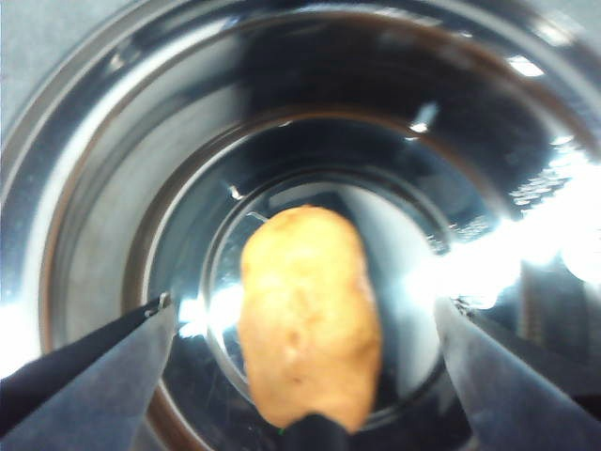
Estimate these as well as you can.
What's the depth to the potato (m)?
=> It's roughly 0.099 meters from the lens.
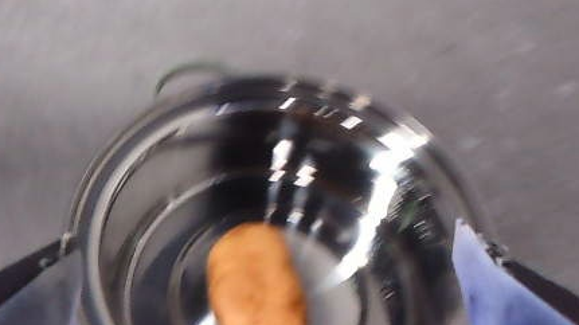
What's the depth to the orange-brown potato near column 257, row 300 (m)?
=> It's roughly 0.387 meters from the lens.
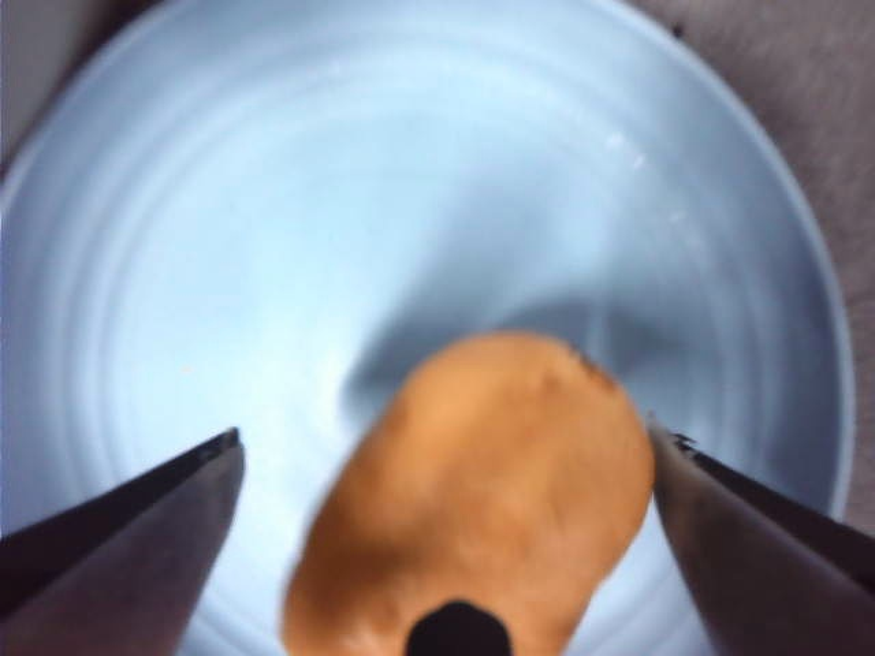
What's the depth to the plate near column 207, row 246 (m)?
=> It's roughly 0.165 meters from the lens.
